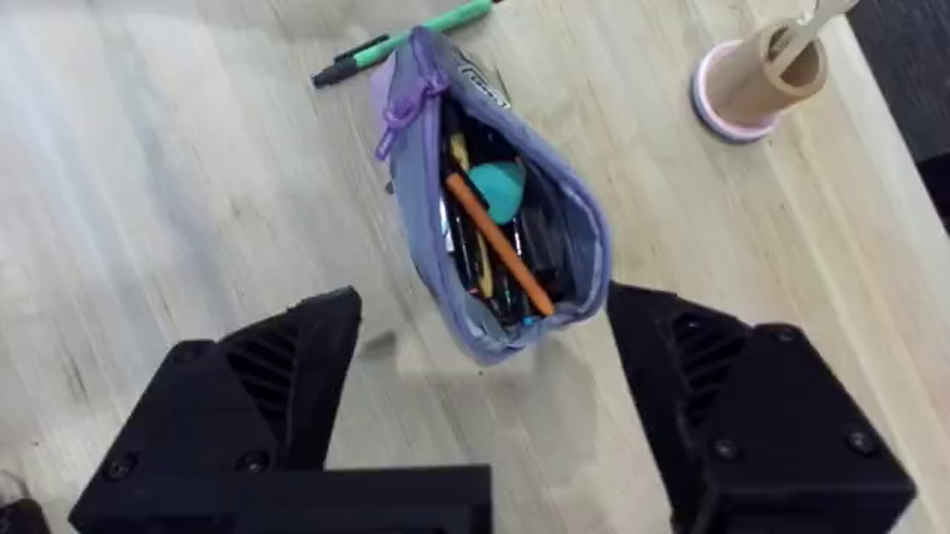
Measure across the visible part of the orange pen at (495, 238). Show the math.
Physical span: about 11.1 cm
Endpoints: (450, 175), (550, 313)
Span in pixels = sqrt((550 - 450)^2 + (313 - 175)^2) = 170 px
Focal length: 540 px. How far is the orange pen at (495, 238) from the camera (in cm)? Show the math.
Depth = focal length * physical span / span in pixels = 540 * 11.1 / 170 = 35.3 cm
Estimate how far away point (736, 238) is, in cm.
43.0
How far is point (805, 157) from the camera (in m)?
0.450
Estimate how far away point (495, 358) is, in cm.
38.2
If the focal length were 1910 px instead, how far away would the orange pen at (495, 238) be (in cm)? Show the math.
Depth = focal length * physical span / span in pixels = 1910 * 11.1 / 170 = 124.7 cm
